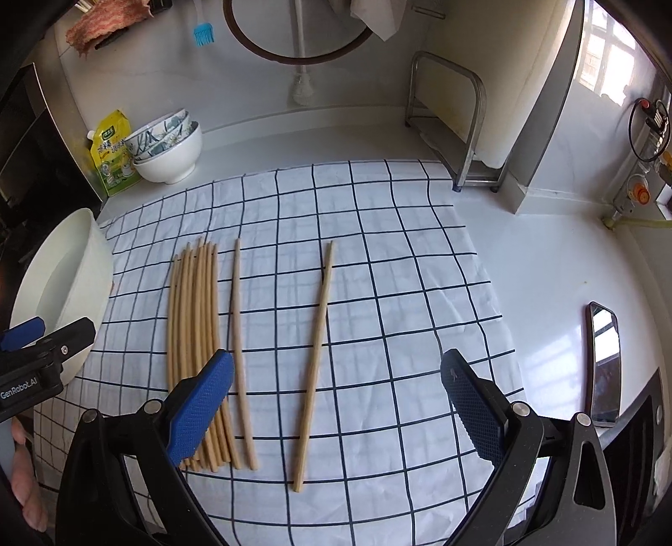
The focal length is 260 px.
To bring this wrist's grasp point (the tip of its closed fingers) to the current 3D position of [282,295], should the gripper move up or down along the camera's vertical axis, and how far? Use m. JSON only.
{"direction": "up", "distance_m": 0.027}

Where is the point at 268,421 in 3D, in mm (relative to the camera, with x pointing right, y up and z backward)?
(-56, -109, -183)

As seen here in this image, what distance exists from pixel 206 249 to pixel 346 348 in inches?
7.73

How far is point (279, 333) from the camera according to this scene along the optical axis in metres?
0.22

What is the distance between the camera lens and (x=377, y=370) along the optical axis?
0.660 ft

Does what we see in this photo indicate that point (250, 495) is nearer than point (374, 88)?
Yes

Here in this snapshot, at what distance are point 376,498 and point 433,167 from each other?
35.8cm

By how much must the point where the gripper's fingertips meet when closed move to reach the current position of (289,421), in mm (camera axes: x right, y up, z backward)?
(-40, -71, -54)

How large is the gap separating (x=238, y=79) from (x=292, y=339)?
1.419 ft

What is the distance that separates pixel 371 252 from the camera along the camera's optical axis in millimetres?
260

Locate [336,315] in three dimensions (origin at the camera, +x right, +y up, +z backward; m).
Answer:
(-0.001, -0.026, -0.229)

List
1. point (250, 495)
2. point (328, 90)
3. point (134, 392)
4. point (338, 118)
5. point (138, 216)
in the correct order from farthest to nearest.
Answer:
point (338, 118), point (328, 90), point (138, 216), point (134, 392), point (250, 495)

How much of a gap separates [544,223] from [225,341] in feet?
1.45

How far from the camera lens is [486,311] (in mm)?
220

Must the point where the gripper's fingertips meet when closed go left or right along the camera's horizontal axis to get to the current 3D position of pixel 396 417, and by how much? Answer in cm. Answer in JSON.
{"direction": "right", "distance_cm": 4.5}

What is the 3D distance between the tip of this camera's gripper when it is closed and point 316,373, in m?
0.08

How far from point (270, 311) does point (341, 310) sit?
6.6 centimetres

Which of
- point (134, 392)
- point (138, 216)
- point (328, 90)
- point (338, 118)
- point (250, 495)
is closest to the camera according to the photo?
point (250, 495)

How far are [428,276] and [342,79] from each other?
37.3cm

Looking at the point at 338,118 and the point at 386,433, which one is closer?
the point at 386,433

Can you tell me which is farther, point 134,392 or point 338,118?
point 338,118

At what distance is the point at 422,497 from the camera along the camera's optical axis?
142 mm

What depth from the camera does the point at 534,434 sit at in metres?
0.05

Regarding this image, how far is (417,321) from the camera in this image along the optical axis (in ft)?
0.72

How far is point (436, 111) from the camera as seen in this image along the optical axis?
0.31 metres

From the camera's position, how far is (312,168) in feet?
0.98

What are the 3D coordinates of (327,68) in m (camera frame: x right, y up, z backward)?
(-0.017, 0.367, -0.319)
